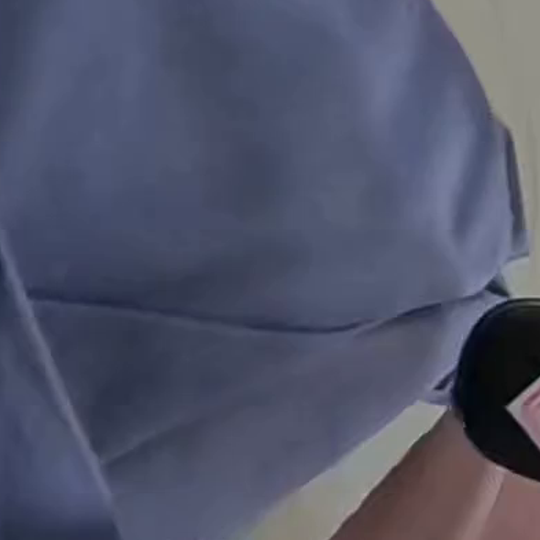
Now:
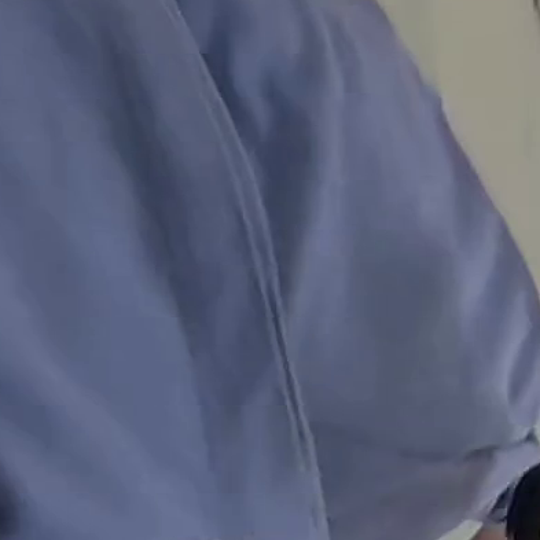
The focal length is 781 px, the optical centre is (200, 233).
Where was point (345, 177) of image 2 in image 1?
out of view
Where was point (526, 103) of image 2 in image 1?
out of view
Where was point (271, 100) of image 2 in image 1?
out of view
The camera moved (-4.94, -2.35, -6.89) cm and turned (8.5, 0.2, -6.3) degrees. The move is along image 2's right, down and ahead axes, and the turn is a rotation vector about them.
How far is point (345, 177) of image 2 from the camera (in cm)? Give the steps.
Match in image 1: out of view, so can't triangulate
Estimated depth: about 22.7 cm
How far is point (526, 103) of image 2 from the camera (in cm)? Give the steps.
Match in image 1: out of view, so can't triangulate
Estimated depth: about 51.7 cm
